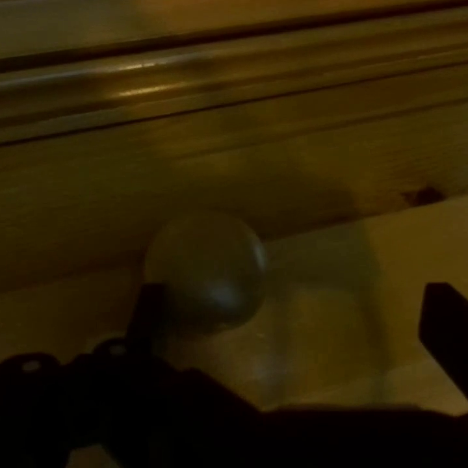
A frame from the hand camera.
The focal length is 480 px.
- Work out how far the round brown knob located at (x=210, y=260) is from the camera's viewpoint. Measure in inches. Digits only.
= 6
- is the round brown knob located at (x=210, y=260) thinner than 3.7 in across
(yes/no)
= Yes.
